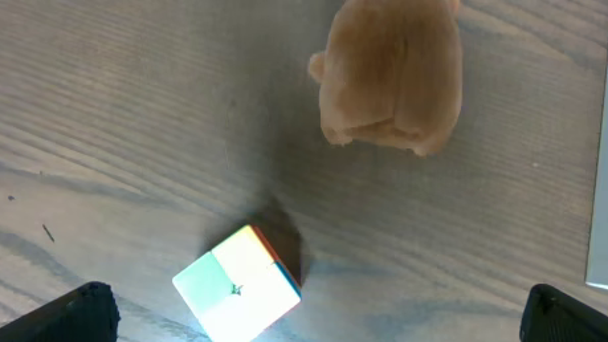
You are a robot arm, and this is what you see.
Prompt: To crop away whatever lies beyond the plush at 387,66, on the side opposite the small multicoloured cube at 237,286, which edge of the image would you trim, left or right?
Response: Right

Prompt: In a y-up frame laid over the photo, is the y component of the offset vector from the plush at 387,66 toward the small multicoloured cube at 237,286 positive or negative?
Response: Negative

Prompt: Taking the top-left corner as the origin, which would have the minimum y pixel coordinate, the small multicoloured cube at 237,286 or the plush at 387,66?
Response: The plush

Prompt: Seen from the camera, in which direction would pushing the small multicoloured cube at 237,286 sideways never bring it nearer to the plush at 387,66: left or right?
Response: Left

